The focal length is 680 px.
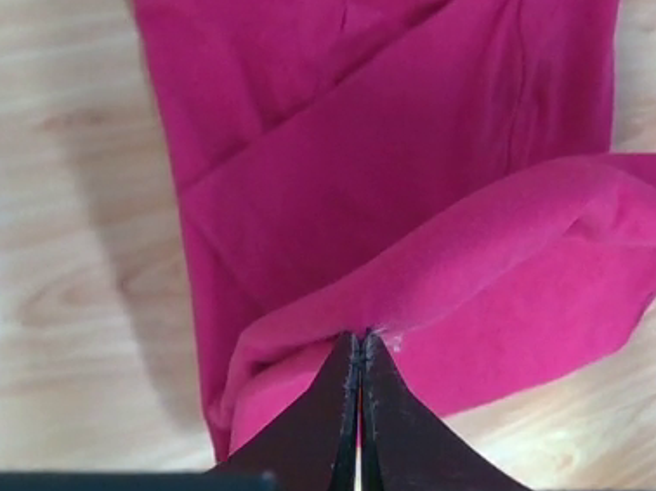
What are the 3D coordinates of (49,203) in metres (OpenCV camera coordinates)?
(-0.104, -0.015, 0.258)

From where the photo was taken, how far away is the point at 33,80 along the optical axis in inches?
9.64

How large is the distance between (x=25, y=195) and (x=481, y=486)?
225mm

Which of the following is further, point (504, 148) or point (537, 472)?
point (537, 472)

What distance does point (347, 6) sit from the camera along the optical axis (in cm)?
27.8

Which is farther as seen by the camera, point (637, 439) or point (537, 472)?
point (637, 439)

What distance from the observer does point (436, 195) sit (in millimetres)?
311

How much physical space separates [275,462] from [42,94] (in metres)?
0.209

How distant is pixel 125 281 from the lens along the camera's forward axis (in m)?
0.278

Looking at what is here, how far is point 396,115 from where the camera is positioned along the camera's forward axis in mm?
296

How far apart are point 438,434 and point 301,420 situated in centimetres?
1.9

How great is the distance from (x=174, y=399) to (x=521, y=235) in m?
0.188

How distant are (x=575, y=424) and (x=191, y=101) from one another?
12.31 inches

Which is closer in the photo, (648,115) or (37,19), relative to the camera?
(37,19)

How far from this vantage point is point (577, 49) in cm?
32.3

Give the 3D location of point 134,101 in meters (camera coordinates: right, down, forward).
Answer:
(-0.073, -0.054, 0.260)

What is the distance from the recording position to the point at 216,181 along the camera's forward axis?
27.2 centimetres

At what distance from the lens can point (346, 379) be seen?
0.368 feet

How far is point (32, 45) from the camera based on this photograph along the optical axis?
0.793 ft

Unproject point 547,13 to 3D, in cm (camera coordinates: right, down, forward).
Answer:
(10.2, -10.8, 31.2)

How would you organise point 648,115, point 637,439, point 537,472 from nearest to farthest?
point 648,115 < point 537,472 < point 637,439

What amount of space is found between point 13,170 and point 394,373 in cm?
19.0

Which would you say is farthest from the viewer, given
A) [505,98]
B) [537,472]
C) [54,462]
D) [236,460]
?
[537,472]
